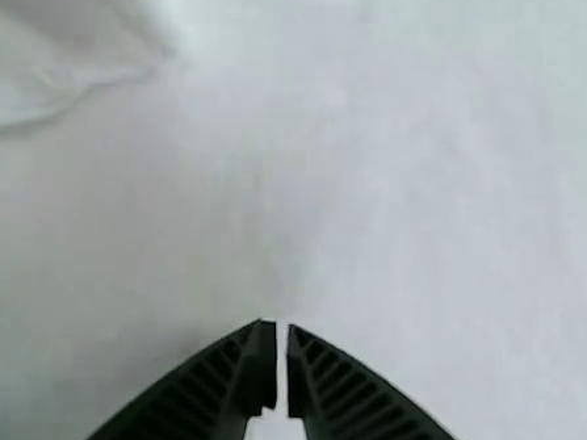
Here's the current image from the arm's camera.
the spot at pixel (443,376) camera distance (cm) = 14.1
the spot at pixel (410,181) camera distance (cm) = 14.7
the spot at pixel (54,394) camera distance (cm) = 14.4
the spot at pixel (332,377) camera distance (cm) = 10.8
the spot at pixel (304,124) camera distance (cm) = 14.9
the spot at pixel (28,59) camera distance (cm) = 13.9
